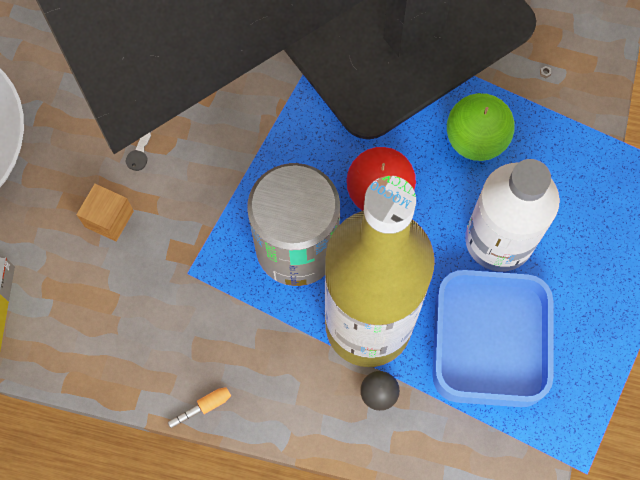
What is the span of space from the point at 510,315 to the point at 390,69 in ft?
0.846

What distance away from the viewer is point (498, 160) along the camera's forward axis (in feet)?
3.008

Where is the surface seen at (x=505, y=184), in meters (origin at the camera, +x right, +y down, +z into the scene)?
(0.145, -0.043, 0.776)

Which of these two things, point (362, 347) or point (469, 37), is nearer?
point (362, 347)

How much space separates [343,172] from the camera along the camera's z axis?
35.97 inches

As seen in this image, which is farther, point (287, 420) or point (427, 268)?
point (287, 420)

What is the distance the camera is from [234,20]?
75.6 cm

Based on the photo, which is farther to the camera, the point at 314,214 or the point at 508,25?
the point at 508,25

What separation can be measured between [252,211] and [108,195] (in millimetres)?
161

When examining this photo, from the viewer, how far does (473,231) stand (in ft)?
2.789

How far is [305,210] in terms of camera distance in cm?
78.4

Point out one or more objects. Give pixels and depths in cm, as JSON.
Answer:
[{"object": "bottle", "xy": [377, 276], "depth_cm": 65.1}, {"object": "can", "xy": [293, 222], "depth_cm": 78.1}]

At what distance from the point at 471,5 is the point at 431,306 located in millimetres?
302

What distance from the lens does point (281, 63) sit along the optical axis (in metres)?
0.951

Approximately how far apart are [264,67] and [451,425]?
37.8 centimetres

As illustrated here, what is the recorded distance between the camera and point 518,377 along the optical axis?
33.39 inches

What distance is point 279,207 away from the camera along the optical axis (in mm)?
785

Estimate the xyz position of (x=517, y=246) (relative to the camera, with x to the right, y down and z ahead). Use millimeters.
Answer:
(162, 5, 815)
